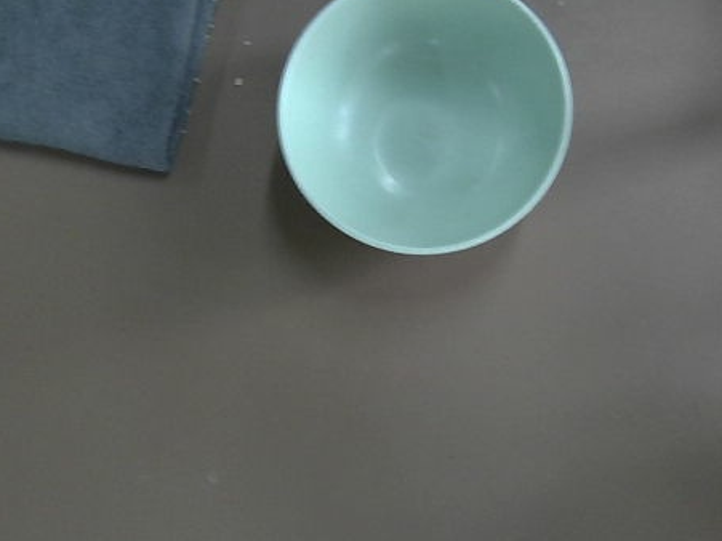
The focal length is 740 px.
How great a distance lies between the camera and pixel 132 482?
395mm

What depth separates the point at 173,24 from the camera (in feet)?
1.293

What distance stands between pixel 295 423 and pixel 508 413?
0.362 ft

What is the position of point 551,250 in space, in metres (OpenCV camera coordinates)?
(0.100, -0.010, 0.381)

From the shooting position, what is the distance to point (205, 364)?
1.295 ft

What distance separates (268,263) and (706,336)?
23.2cm

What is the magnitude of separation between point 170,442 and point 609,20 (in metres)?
0.321

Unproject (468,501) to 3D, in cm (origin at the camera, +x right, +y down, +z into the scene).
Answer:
(5.5, 11.9, 37.9)

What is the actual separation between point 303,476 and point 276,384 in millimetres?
49

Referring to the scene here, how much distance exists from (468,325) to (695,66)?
18.3 centimetres

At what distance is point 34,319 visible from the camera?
40.5 centimetres

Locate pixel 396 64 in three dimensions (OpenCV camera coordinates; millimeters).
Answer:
(18, -105, 376)

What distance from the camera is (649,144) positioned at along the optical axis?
1.243 feet

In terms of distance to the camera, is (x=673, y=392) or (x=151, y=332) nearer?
(x=673, y=392)

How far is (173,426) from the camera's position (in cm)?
39.5

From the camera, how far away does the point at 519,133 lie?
35.6cm

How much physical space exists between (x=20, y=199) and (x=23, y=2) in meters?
0.105

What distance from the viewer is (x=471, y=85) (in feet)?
1.224

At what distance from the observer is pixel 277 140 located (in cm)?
39.8

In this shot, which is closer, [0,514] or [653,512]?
[653,512]

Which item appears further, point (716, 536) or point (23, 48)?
point (23, 48)
